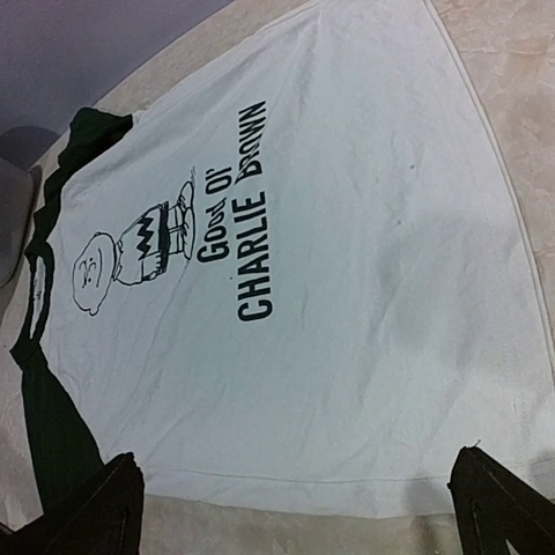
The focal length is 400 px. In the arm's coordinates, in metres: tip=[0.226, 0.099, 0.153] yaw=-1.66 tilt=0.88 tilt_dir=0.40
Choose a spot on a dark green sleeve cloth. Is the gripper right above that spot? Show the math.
Dark green sleeve cloth: at (66, 459)
Spot straight below the gripper: (420, 429)
Error right in the picture ≈ -0.394 m
Error up in the picture ≈ -0.059 m
Picture right, in the arm's axes = (cos(yaw), sin(yaw)) = (cos(-1.66), sin(-1.66)) = (-0.089, -0.996)
Picture up, in the arm's axes = (-sin(yaw), cos(yaw)) = (0.996, -0.089)
Move = error right × picture right + error up × picture up = -0.394 × (-0.089, -0.996) + (-0.059) × (0.996, -0.089) = (-0.024, 0.398) m
Goal = tip + move = (0.226, 0.099) + (-0.024, 0.398) = (0.202, 0.497) m
Distance to move = √((-0.024)² + 0.398²) = 0.399 m
Lined up (within 0.02 m)? 0.399 ≥ 0.02, so no
